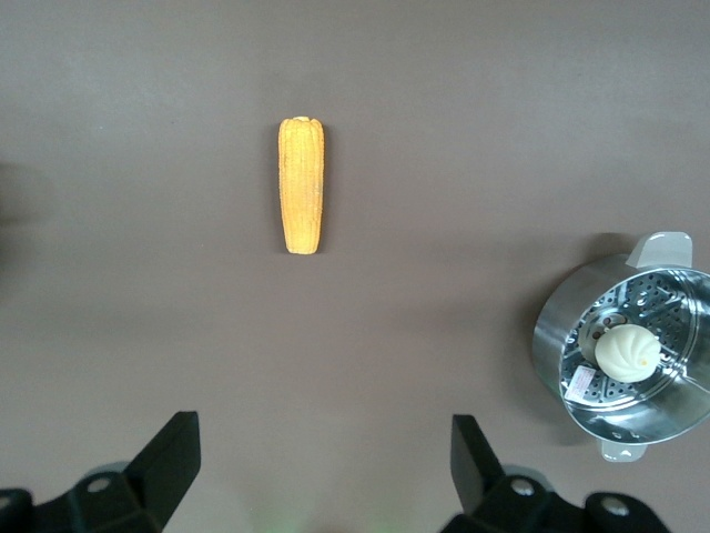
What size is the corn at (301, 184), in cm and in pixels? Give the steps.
True size: about 15.2 cm
Edge pixels: (301, 117), (301, 253)
Size in pixels = 253 - 117 = 136 px
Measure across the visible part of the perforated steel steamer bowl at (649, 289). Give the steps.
True size: about 25.4 cm
Edge pixels: (591, 263), (681, 433)
Size in pixels = sqrt((681 - 591)^2 + (433 - 263)^2) = 192 px
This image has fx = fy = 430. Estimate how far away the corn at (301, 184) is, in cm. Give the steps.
Distance = focal length * true size / size in pixels = 430 * 15.2 / 136 = 48.1 cm
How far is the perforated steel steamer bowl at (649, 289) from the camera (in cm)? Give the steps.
Distance = focal length * true size / size in pixels = 430 * 25.4 / 192 = 56.9 cm
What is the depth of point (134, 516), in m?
0.091
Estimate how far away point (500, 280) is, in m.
0.565
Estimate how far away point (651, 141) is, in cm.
52.7
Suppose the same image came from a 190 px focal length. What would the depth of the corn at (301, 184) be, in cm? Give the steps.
Distance = focal length * true size / size in pixels = 190 * 15.2 / 136 = 21.2 cm
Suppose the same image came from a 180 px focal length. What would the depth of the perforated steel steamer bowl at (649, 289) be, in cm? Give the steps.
Distance = focal length * true size / size in pixels = 180 * 25.4 / 192 = 23.8 cm
